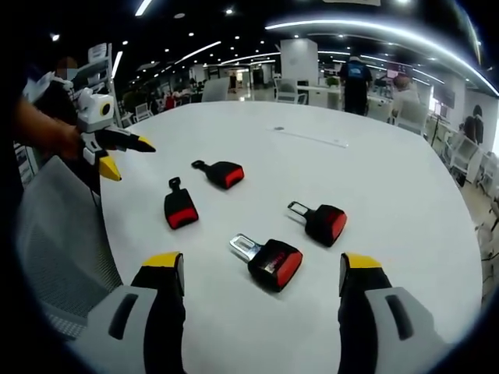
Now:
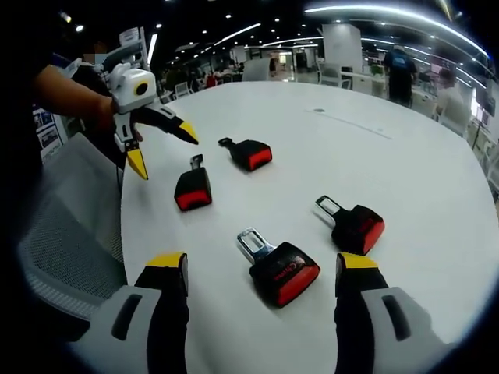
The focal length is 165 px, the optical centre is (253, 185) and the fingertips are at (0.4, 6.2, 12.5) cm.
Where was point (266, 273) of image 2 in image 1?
[261, 265]
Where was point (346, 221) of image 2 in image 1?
[314, 218]
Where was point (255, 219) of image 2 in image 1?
[240, 227]
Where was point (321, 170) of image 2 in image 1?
[287, 181]
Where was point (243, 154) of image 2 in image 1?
[218, 174]
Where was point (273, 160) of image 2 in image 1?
[245, 177]
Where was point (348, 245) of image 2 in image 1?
[319, 235]
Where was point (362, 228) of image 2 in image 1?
[328, 220]
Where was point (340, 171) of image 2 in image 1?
[303, 181]
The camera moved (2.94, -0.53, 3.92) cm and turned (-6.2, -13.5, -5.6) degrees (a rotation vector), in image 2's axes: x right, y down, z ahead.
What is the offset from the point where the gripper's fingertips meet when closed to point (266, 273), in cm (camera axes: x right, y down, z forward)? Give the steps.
In image 1: (261, 265)
Lens distortion: small
Corrected for the turn = (261, 265) rotated by (6.2, 13.5, 5.6) degrees = (293, 248)
Parallax in x = 293 - 266 = 27 px
Pixels from centre = 293 - 253 = 40 px
Depth = (focal length * move right - pixels from centre * move ahead) / parallax = (165 * 2.94 - 40 * 3.92) / 27 = (485.1 - 156.8) / 27 = 328.3 / 27 = 12.2 cm
Right of the camera ~ 1.1 cm
Down from the camera ~ 7.3 cm
From the fingertips = (right, down, depth) - fingertips = (1.1, 7.3, 12.2) - (0.4, 6.2, 12.5) = (0.7, 1.1, -0.3) cm
Between the fingers? maybe
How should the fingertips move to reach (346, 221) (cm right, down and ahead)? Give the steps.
In image 1: (314, 218)
Lens distortion: too large to triangulate
Depth by eye ~ 14.7 cm
Right of the camera ~ 9.5 cm
Down from the camera ~ 3.7 cm
From the fingertips = (right, down, depth) - fingertips = (9.5, 3.7, 14.7) - (0.4, 6.2, 12.5) = (9.1, -2.5, 2.2) cm
Between the fingers? no
